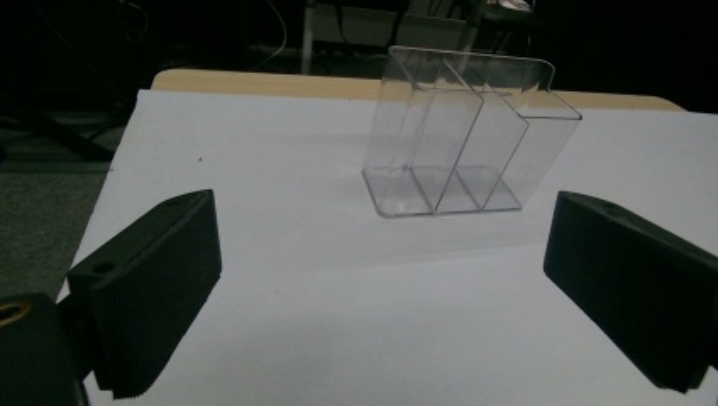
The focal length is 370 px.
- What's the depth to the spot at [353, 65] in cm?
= 196.7
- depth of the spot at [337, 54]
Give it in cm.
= 202.3
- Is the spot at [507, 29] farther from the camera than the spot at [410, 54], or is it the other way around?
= spot at [507, 29]
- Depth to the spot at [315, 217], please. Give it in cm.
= 25.4
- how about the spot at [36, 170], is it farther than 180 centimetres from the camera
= no
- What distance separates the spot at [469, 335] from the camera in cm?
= 20.7
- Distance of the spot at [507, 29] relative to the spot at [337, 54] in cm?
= 86.9
